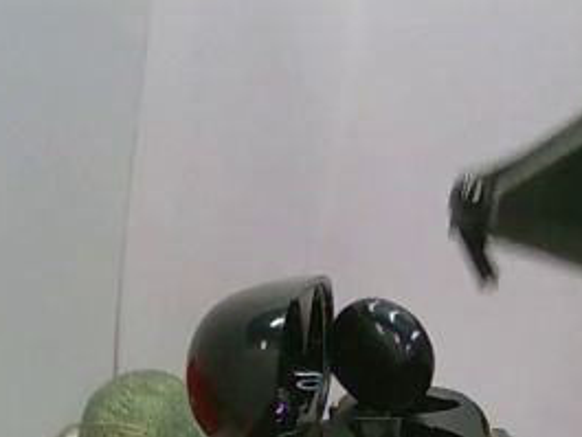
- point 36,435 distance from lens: 93.6 cm
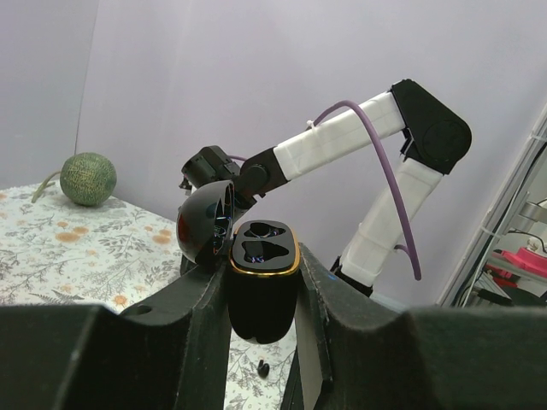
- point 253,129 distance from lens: 80.0 cm
